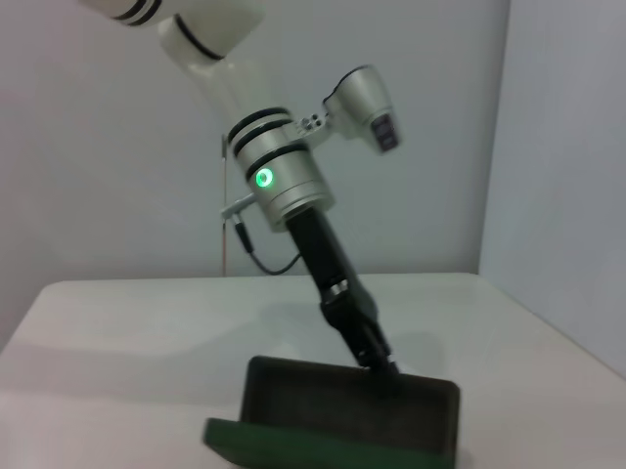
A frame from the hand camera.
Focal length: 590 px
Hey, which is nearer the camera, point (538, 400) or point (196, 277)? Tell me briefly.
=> Point (538, 400).
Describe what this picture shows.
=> A pale robot arm with a black tool on its end reaches down into a dark, open case on a white table.
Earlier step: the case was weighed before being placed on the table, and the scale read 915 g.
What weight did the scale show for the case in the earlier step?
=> The scale showed 915 g.
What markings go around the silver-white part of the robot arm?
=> Dark bands run around it like rings.
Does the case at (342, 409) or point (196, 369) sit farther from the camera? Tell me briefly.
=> Point (196, 369).
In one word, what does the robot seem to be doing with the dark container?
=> Reaching
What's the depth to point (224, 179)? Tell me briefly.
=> About 72.5 cm from the camera.
